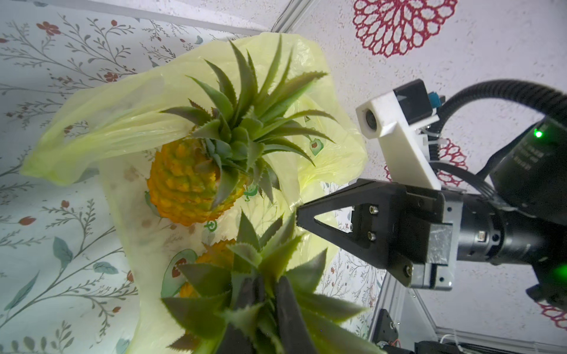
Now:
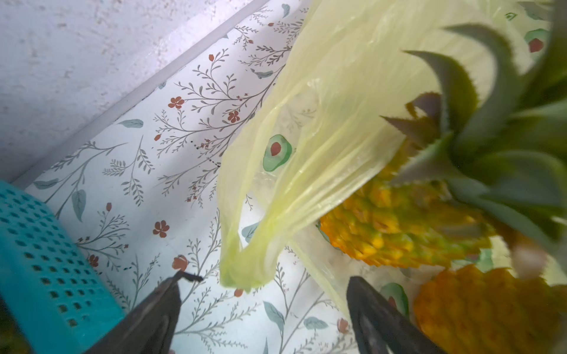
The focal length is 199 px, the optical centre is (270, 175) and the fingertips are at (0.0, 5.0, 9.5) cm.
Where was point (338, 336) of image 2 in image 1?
[124, 283]
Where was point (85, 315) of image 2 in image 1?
out of view
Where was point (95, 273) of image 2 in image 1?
out of view
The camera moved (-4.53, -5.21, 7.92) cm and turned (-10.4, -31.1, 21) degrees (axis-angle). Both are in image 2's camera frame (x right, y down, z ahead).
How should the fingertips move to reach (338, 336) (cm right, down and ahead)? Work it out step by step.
Same point in image 1: (124, 283)
Lens distortion: small
Without the rotation = (124, 283) rotated by (10.4, 31.1, -21) degrees = (285, 245)
Disparity in y = 245 − 336 = -91 px
Pixels from centre = 245 − 175 = 70 px
Depth = (focal length × move down − pixels from centre × move ahead) ÷ disparity = (199 × (-5.21) − 70 × 7.92) ÷ (-91) = (-1036.79 − 554.4) ÷ (-91) = -1591.19 ÷ (-91) = 17.5 cm
Right of the camera ≈ 6.1 cm
Down from the camera ≈ 13.4 cm
From the fingertips = (right, down, depth) − fingertips = (6.1, 13.4, 17.5) − (0.0, 5.0, 9.5) = (6.1, 8.4, 8.0) cm
Between the fingers? no
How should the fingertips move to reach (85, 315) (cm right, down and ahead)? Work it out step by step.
Same point in image 1: out of view, so can't triangulate
Depth by eye ≈ 13.3 cm
Right of the camera ≈ -12.4 cm
Down from the camera ≈ 8.9 cm
From the fingertips = (right, down, depth) − fingertips = (-12.4, 8.9, 13.3) − (0.0, 5.0, 9.5) = (-12.4, 3.9, 3.8) cm
Between the fingers? no
